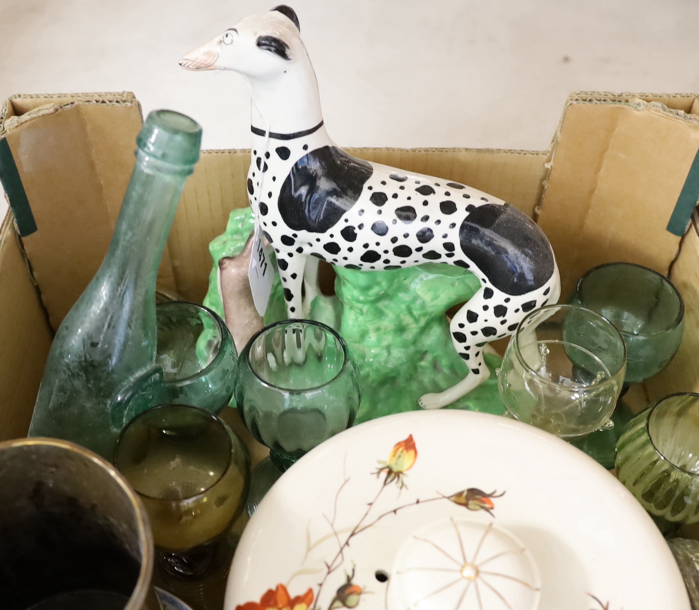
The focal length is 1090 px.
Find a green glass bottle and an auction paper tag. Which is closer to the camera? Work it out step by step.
Green glass bottle: at (118, 303), depth ≈ 56.3 cm
Auction paper tag: at (261, 271), depth ≈ 66.2 cm
Comparison: 56.3 < 66.2
Closer: green glass bottle
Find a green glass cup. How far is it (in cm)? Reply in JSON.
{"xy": [638, 330], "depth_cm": 73.4}
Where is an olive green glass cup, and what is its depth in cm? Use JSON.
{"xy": [184, 481], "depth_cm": 58.3}
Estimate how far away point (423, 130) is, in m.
0.962
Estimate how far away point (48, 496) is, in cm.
50.8
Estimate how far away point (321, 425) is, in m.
0.596
